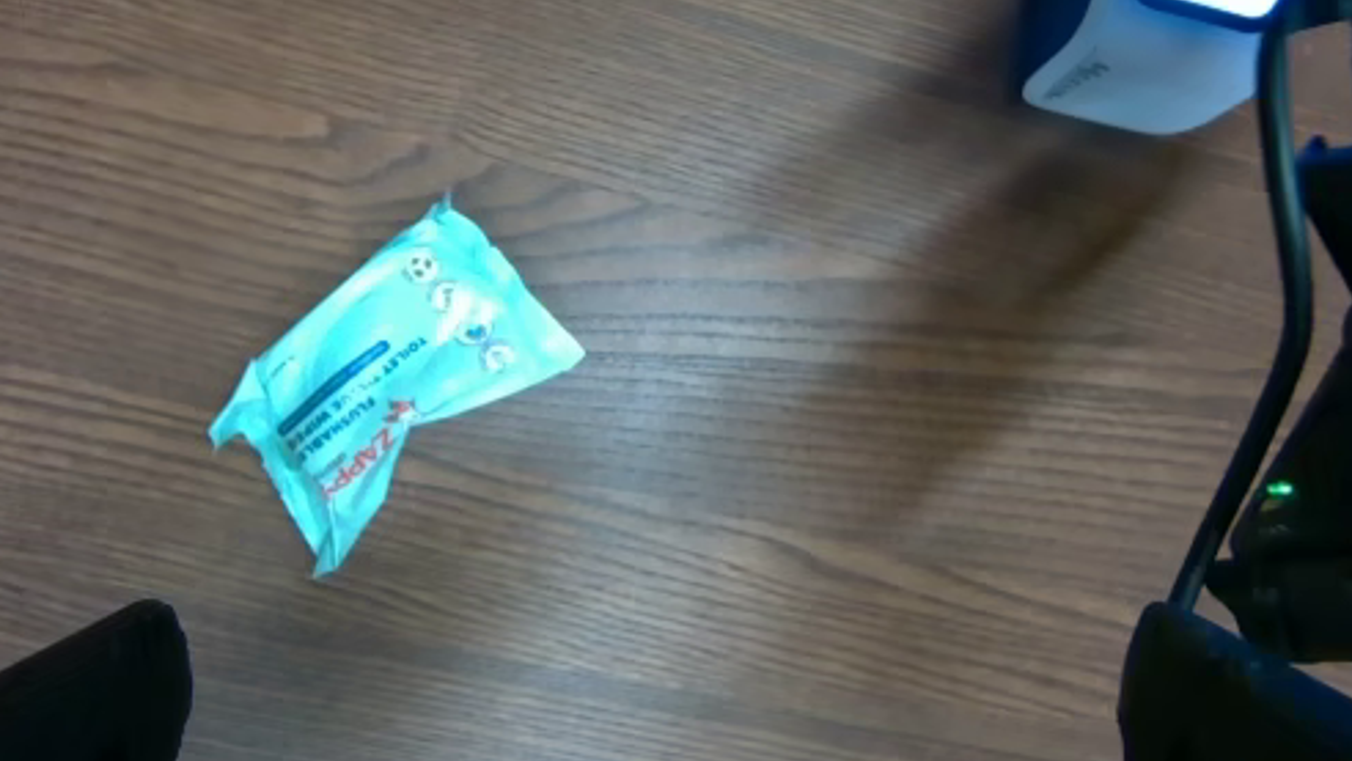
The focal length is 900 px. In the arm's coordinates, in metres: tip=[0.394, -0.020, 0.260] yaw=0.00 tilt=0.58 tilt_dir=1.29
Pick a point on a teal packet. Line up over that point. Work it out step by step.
Teal packet: pixel (430, 336)
Going straight down, the gripper lands at: (511, 487)
Error right in the picture ~ -0.033 m
Error up in the picture ~ 0.056 m
Picture right, in the arm's axes = (cos(yaw), sin(yaw)) = (cos(0.00), sin(0.00)) = (1.000, 0.000)
Picture up, in the arm's axes = (-sin(yaw), cos(yaw)) = (0.000, 1.000)
Move = error right * picture right + error up * picture up = -0.033 * (1.000, 0.000) + 0.056 * (0.000, 1.000) = (-0.033, 0.056) m
Target = tip + move = (0.394, -0.020) + (-0.033, 0.056) = (0.361, 0.036) m
Distance to move = sqrt((-0.033)**2 + 0.056**2) = 0.065 m
Lined up before moving (within 0.02 m)? 0.065 >= 0.02, so no
